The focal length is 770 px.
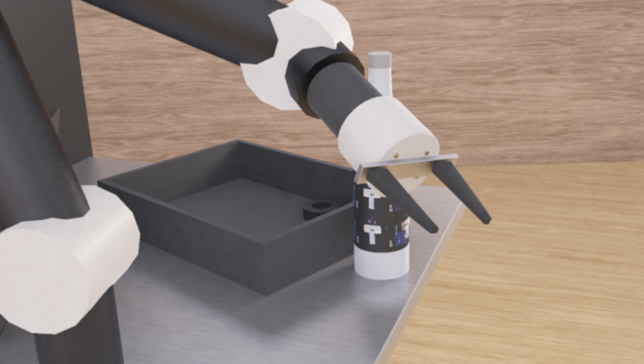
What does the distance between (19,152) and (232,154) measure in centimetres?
79.8

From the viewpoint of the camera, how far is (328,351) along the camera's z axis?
878mm

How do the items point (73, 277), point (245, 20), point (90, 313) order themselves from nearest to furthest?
1. point (73, 277)
2. point (90, 313)
3. point (245, 20)

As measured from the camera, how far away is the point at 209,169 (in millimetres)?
1400

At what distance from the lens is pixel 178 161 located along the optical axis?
134.6 cm

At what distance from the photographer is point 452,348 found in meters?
2.40

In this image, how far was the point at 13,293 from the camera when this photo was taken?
65.9cm

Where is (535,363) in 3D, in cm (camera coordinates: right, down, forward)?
(63.9, 54.4, 230.4)

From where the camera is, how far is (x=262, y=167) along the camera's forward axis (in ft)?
4.61

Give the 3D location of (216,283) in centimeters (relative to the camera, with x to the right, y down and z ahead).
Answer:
(-14.4, 13.9, 104.9)

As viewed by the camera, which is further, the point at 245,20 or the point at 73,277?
the point at 245,20

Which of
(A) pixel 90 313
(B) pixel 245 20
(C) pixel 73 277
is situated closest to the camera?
(C) pixel 73 277

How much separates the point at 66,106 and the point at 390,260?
2.738 ft

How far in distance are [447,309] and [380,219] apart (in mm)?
1699

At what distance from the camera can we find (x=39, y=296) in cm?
65.6

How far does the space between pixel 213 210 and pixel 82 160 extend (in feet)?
1.48

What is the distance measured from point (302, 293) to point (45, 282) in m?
0.42

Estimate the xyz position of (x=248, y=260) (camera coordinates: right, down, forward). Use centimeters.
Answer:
(-9.7, 10.4, 101.6)

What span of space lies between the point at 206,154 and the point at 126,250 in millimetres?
684

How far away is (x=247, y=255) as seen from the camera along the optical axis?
39.91 inches

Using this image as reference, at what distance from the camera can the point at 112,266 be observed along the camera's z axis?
68.7 centimetres

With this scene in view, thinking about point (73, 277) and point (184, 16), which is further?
point (184, 16)
